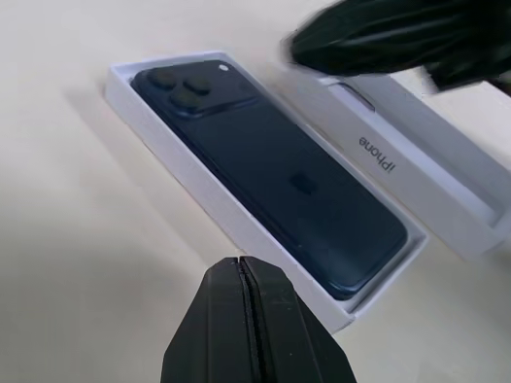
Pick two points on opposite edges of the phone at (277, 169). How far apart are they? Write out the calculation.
True span ≈ 15.1 cm
Opposite edges: (174, 66), (378, 270)
Span in pixels = √((378 - 174)² + (270 - 66)²) = 288 px
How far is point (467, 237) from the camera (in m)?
0.24
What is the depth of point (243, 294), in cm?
7.5
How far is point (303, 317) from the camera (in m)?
0.07
